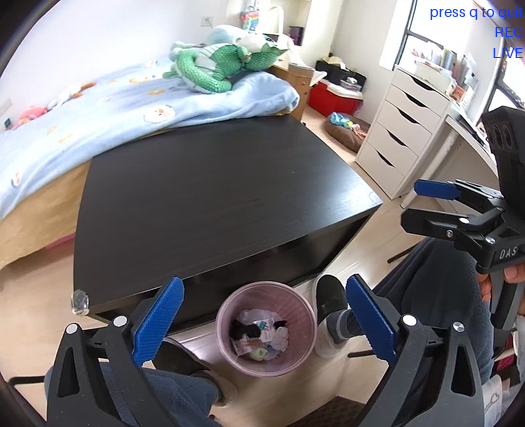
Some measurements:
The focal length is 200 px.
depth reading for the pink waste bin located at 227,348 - 34.7cm
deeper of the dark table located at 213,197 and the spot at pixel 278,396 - The spot at pixel 278,396
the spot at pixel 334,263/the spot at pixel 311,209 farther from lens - The spot at pixel 334,263
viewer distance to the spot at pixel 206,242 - 27.0cm
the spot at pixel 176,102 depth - 44.6cm
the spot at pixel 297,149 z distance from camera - 43.9cm
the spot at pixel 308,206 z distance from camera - 33.5cm
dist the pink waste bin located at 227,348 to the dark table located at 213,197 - 29.7cm
